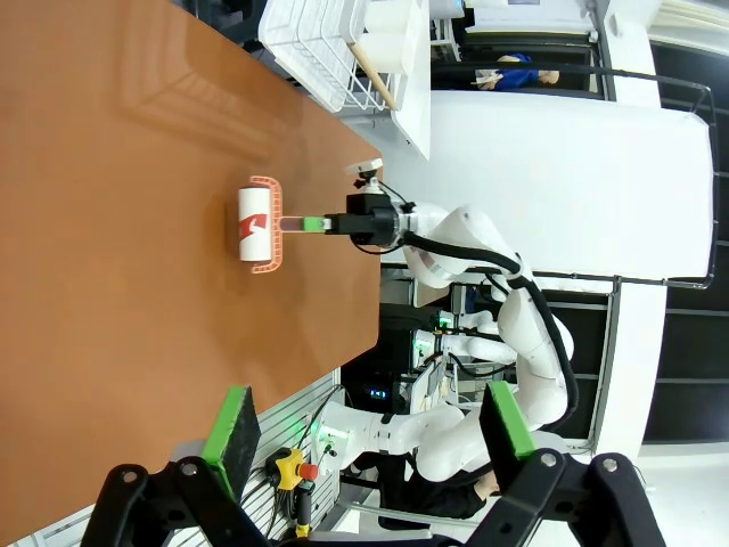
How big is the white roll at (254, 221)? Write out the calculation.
Real size ≈ 9.7 cm
Edges: (254, 188), (256, 260)
Size in pixels = √((256 − 254)² + (260 − 188)²) = 72 px
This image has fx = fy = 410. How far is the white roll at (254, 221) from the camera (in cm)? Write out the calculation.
Depth = focal length × real size ÷ size in pixels = 410 × 9.7 ÷ 72 = 55.2 cm
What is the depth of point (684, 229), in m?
1.377
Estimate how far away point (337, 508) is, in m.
1.218
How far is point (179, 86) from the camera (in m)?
0.440
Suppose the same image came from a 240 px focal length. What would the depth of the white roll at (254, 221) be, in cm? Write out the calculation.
Depth = focal length × real size ÷ size in pixels = 240 × 9.7 ÷ 72 = 32.3 cm
